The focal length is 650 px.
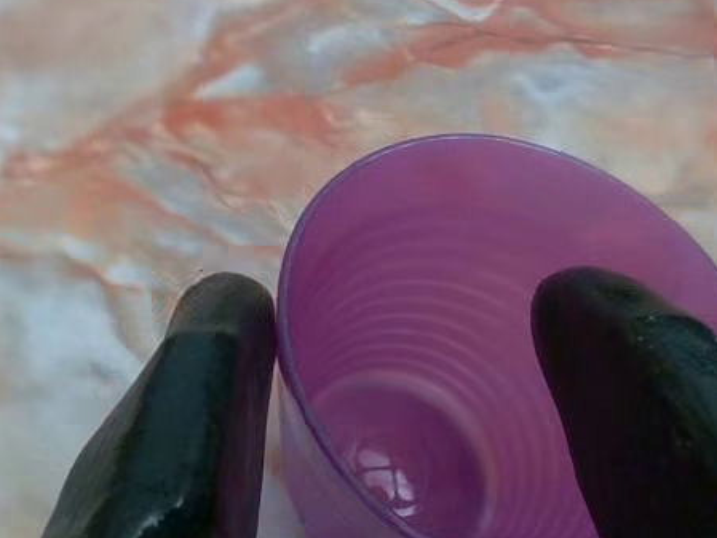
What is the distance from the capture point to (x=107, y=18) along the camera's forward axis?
0.819 ft

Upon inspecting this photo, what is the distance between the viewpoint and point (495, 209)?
129 mm

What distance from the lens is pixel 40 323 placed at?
0.172 m

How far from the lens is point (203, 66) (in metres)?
0.245

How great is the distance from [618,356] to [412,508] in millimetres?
101

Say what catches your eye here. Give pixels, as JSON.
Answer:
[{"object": "purple cup", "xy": [513, 377]}]

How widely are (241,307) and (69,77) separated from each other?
0.183m

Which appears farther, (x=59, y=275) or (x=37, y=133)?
(x=37, y=133)

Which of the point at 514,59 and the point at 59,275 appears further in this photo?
the point at 514,59

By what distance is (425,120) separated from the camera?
0.254 metres

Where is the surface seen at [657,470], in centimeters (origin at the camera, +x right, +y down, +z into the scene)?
(3.2, 2.2, 7.0)

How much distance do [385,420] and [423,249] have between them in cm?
5.8

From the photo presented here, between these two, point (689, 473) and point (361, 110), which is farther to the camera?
point (361, 110)

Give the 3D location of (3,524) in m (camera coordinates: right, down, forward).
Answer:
(-0.083, 0.060, 0.141)

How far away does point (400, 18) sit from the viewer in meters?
0.287

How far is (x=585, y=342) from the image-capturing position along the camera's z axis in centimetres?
8.8

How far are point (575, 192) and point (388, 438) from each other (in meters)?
0.082

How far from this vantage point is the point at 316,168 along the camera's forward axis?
0.746 feet
